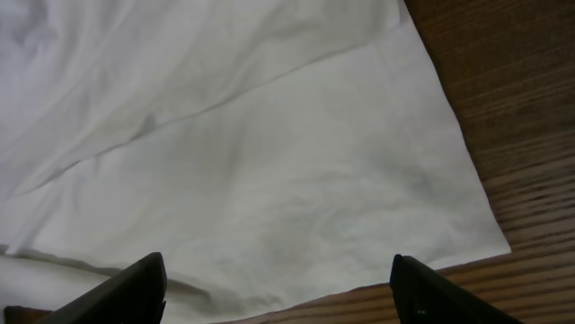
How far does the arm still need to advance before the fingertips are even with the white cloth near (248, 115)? 11 cm
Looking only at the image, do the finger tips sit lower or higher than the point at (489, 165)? lower
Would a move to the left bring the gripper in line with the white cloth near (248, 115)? yes
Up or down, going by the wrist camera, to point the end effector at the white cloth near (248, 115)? up
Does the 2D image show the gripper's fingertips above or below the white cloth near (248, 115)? below
